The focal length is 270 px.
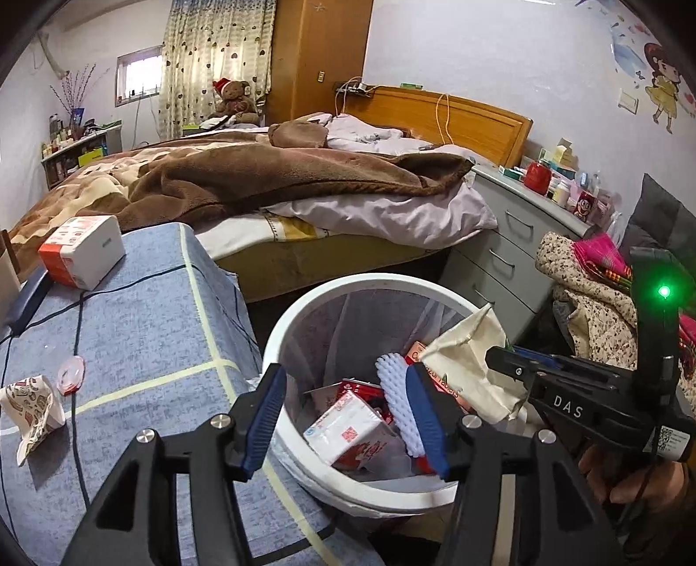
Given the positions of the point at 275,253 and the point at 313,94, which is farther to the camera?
the point at 313,94

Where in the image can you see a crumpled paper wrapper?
[30, 407]

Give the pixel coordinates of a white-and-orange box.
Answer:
(80, 250)

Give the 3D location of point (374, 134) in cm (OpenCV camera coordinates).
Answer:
(14.3, -79.4, 128.5)

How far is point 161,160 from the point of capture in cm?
73.0

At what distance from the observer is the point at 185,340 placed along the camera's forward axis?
20.9 cm

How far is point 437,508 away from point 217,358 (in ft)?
0.670

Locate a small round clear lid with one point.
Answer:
[71,373]

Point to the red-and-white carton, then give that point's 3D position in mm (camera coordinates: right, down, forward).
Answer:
[348, 429], at (1, 100, 168)

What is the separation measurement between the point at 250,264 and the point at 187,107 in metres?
2.274

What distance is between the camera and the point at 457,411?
81mm

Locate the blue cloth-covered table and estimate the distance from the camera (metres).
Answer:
(142,330), 0.206 metres

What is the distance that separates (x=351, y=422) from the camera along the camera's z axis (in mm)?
170

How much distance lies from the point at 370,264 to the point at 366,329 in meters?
0.444

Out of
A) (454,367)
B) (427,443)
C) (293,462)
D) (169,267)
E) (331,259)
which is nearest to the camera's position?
(427,443)

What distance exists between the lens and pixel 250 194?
0.605m

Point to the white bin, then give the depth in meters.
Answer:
[278, 339], 0.221 meters

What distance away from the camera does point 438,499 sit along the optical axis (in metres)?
0.127

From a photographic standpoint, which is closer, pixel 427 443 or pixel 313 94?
pixel 427 443

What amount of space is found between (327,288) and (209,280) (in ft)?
0.625

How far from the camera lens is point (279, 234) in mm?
598

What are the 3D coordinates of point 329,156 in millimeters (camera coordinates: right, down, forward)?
(-51, -351, 690)

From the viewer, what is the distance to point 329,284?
28.3cm
